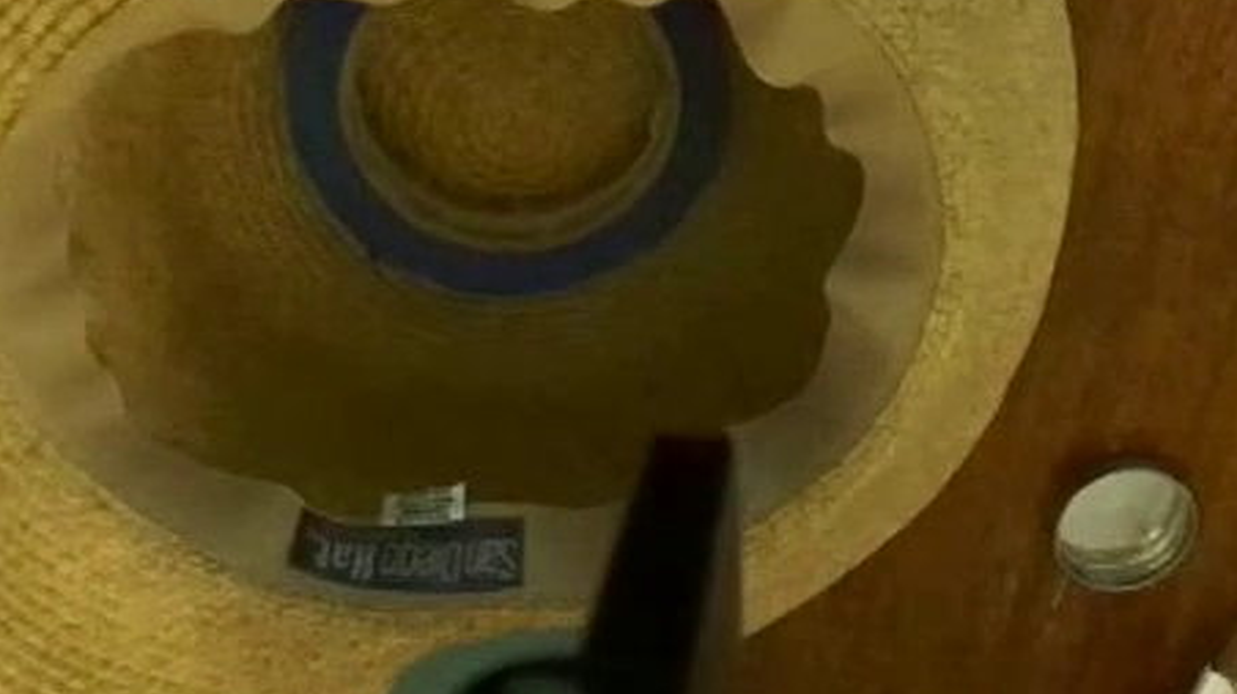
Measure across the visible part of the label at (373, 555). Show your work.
True size: about 5.6 cm
Edges: (289, 554), (527, 558)
Apparent size = sqrt((527 - 289)^2 + (558 - 554)^2) = 238 px
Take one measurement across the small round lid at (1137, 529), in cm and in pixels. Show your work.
True size: about 4.4 cm
Edges: (1054, 529), (1197, 529)
Apparent size = 1197 - 1054 = 143 px
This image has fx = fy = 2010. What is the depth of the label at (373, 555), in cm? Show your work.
Depth = focal length * true size / apparent size = 2010 * 5.6 / 238 = 47.3 cm
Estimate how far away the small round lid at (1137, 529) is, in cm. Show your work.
Depth = focal length * true size / apparent size = 2010 * 4.4 / 143 = 61.8 cm
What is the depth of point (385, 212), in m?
0.522
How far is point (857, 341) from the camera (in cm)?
47.2
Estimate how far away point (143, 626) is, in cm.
44.3
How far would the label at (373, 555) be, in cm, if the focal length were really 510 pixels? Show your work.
Depth = focal length * true size / apparent size = 510 * 5.6 / 238 = 12.0 cm
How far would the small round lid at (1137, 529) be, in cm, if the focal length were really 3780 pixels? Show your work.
Depth = focal length * true size / apparent size = 3780 * 4.4 / 143 = 116.3 cm
